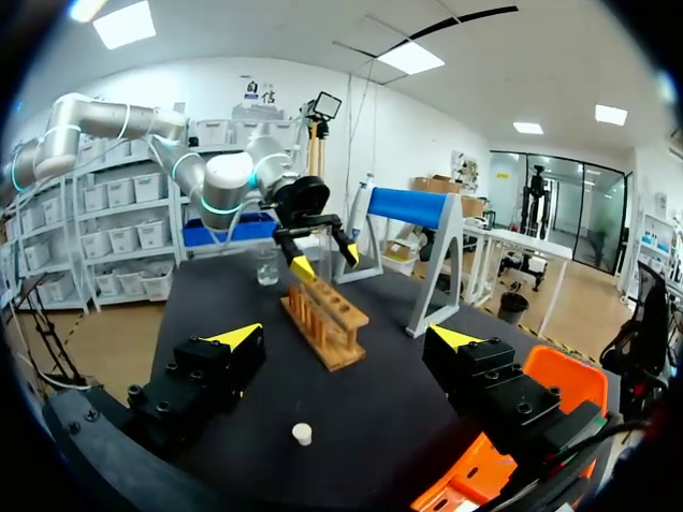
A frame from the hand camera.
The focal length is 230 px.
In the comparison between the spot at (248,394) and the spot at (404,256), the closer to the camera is the spot at (248,394).
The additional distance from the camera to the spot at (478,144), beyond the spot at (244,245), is 2.04 m.
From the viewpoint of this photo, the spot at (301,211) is 0.38 m away.
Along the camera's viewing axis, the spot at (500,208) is 4.67 m out.
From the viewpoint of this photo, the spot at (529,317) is 1.59 m away.
